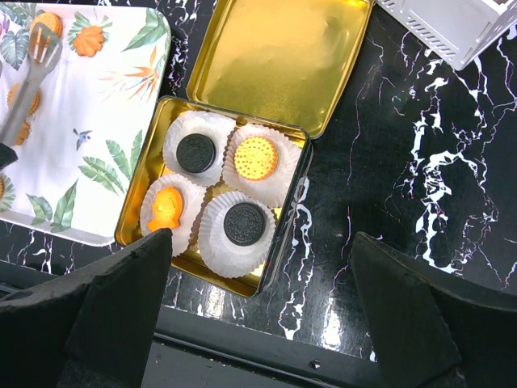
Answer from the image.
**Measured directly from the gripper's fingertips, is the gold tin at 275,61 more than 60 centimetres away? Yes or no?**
no

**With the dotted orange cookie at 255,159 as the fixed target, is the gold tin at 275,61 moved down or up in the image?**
down

